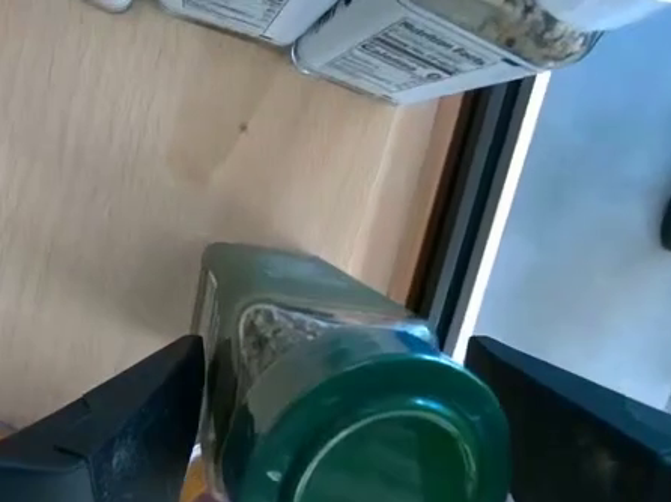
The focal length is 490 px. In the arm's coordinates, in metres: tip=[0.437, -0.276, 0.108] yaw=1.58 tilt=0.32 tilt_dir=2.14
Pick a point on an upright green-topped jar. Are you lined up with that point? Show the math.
Upright green-topped jar: pixel (358, 450)
Spot straight below the gripper: (339, 355)
Offset right in the picture ~ -0.012 m, ignoring height (the point only appears right of the landing spot because of the viewpoint)
Offset up in the picture ~ 0.002 m
Picture right, in the arm's axes = (cos(yaw), sin(yaw)) = (cos(1.58), sin(1.58)) = (-0.009, 1.000)
Picture up, in the arm's axes = (-sin(yaw), cos(yaw)) = (-1.000, -0.009)
Move = offset right * picture right + offset up * picture up = -0.012 * (-0.009, 1.000) + 0.002 * (-1.000, -0.009) = (-0.002, -0.012) m
New position = tip + move = (0.437, -0.276) + (-0.002, -0.012) = (0.435, -0.288) m
Distance to move = sqrt((-0.002)**2 + (-0.012)**2) = 0.012 m
Lined up (within 0.02 m)? 0.012 < 0.02, so yes
